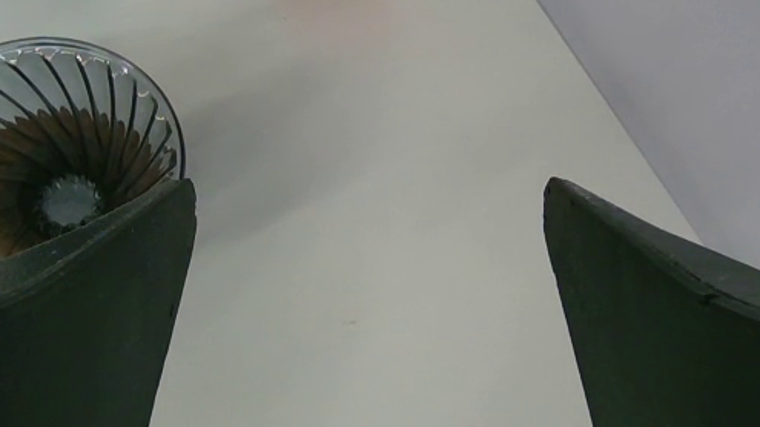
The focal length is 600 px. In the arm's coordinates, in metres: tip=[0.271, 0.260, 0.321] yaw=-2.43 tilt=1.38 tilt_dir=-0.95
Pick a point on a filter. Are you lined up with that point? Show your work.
Filter: at (36, 135)
Going straight down, the gripper lands at: (184, 341)
Gap right in the image ≈ -0.099 m
Gap up in the image ≈ 0.074 m
Image right, in the arm's axes = (cos(yaw), sin(yaw)) = (cos(-2.43), sin(-2.43)) = (-0.757, -0.653)
Image up, in the arm's axes = (-sin(yaw), cos(yaw)) = (0.653, -0.757)
Move = gap right · image right + gap up · image up = -0.099 · (-0.757, -0.653) + 0.074 · (0.653, -0.757) = (0.123, 0.009) m
Goal = tip + move = (0.271, 0.260) + (0.123, 0.009) = (0.394, 0.269) m
Distance to move = √(0.123² + 0.009²) = 0.123 m
Lined up (within 0.02 m)? 0.123 ≥ 0.02, so no
